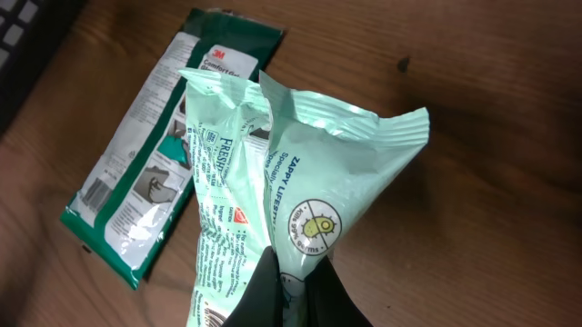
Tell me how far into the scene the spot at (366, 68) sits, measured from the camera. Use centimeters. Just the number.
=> 27.7
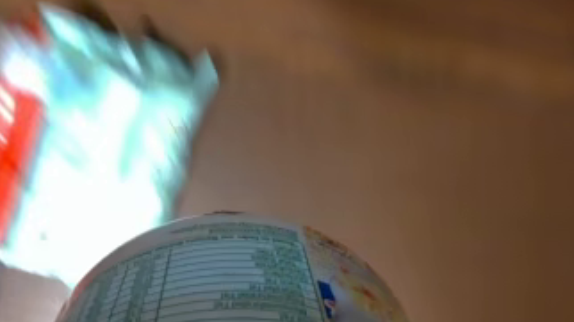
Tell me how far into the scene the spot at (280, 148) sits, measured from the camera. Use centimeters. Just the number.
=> 29.5
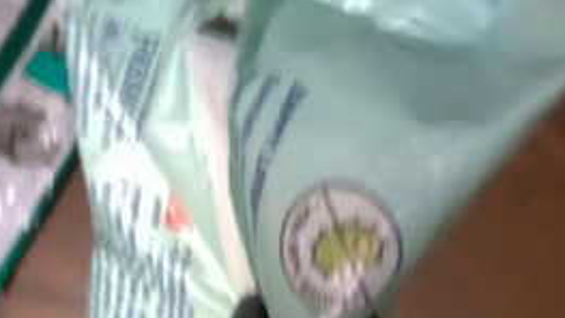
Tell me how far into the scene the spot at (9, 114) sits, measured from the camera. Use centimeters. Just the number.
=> 42.4
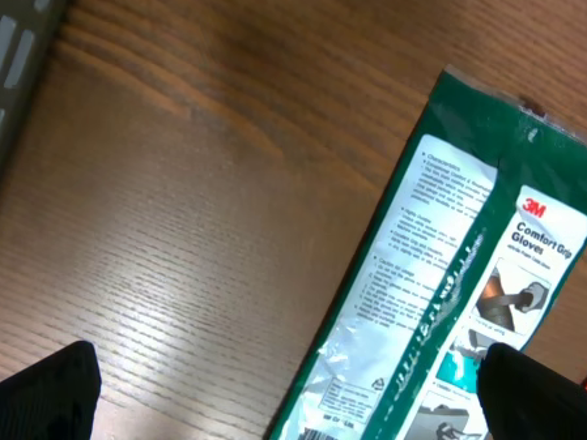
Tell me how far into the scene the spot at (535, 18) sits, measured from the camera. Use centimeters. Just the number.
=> 25.9
